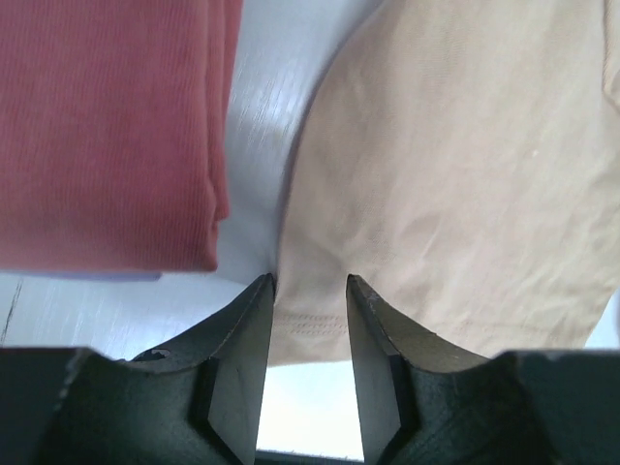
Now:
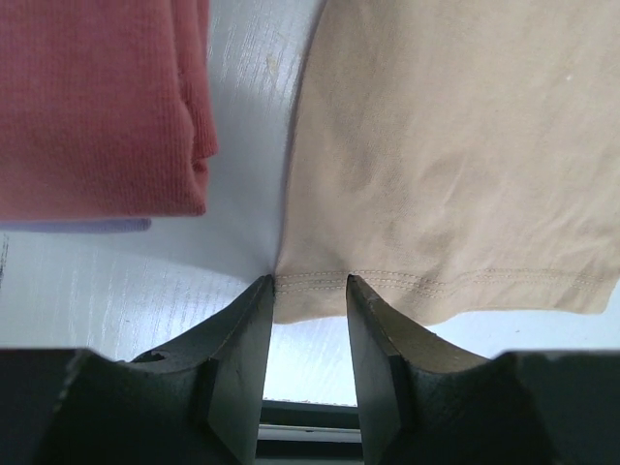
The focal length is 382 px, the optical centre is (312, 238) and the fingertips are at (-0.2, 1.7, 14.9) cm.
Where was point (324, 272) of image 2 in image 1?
[308, 316]
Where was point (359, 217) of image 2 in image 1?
[345, 266]
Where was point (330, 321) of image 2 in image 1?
[312, 367]
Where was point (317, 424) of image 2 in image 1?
out of view
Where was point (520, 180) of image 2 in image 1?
[494, 240]
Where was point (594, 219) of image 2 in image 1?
[563, 279]
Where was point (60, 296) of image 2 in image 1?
[63, 338]
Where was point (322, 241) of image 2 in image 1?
[311, 289]
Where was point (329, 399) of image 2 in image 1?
[315, 450]
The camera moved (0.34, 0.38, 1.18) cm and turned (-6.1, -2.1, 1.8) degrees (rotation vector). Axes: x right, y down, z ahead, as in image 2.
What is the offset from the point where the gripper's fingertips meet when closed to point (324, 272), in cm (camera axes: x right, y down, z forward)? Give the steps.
Match in image 1: (308, 316)
Lens distortion: small
Without the rotation = (308, 316) rotated by (6.1, 2.1, -1.8) degrees = (324, 274)
Shift in y = 274 − 272 = 2 px, too small to triangulate
Depth ≈ 14.8 cm
Right of the camera = (x − centre x) × depth / focal length = (324 − 312) × 14.8 / 382 = 0.5 cm
Down from the camera = (y − centre y) × depth / focal length = (272 − 238) × 14.8 / 382 = 1.3 cm
Offset = (right, down, depth) − fingertips = (0.5, 1.3, 14.8) − (-0.2, 1.7, 14.9) = (0.7, -0.4, -0.1) cm
Between the fingers? yes
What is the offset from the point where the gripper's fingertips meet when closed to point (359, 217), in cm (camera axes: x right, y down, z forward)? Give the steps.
Match in image 1: (345, 266)
Lens distortion: small
Without the rotation = (345, 266) rotated by (6.1, 2.1, -1.8) degrees = (359, 224)
Shift in y = 224 − 217 = 7 px, too small to triangulate
Depth ≈ 14.1 cm
Right of the camera = (x − centre x) × depth / focal length = (359 − 312) × 14.1 / 382 = 1.7 cm
Down from the camera = (y − centre y) × depth / focal length = (217 − 238) × 14.1 / 382 = -0.8 cm
Offset = (right, down, depth) − fingertips = (1.7, -0.8, 14.1) − (-0.2, 1.7, 14.9) = (1.9, -2.5, -0.8) cm
Between the fingers? no
